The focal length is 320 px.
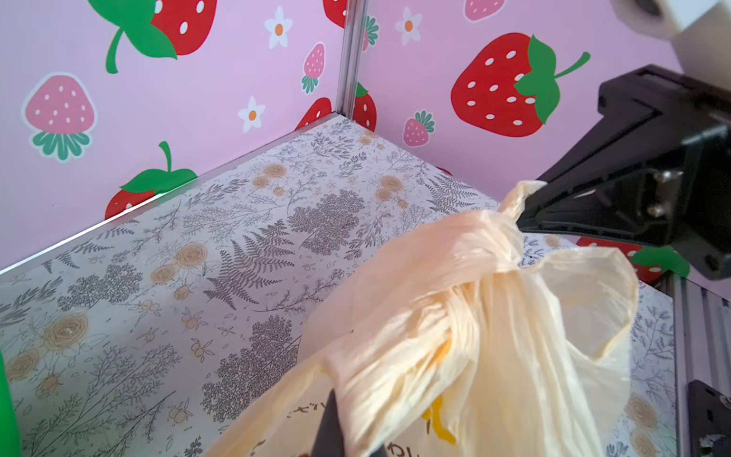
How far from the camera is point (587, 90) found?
0.523m

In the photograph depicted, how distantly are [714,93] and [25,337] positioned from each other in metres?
0.580

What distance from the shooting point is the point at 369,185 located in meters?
0.602

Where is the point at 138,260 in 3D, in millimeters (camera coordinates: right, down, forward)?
(-303, 39, 410)

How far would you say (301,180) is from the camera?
0.577m

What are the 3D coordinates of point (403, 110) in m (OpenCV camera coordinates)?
(0.085, -0.254, 0.737)

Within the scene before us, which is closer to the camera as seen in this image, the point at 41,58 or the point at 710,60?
the point at 710,60

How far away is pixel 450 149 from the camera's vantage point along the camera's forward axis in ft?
2.335

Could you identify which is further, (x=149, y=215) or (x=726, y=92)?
(x=149, y=215)

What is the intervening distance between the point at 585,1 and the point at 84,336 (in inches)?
30.33

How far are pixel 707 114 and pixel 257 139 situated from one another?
24.55 inches

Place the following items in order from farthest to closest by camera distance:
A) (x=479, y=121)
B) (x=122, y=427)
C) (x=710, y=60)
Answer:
(x=479, y=121) → (x=122, y=427) → (x=710, y=60)

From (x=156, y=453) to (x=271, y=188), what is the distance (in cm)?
36.8

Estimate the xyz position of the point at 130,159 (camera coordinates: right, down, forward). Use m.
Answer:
(-0.347, -0.096, 0.450)

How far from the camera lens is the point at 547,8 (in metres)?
0.503

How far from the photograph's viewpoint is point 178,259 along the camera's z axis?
1.388 ft

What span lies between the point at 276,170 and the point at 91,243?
291 mm

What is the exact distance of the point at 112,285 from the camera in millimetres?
381

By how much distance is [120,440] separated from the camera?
0.944 ft

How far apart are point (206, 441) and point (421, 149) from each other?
25.58 inches

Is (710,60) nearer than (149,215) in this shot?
Yes

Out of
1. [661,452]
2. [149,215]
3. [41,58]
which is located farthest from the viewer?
[149,215]

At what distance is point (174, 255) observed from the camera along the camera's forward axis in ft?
1.393
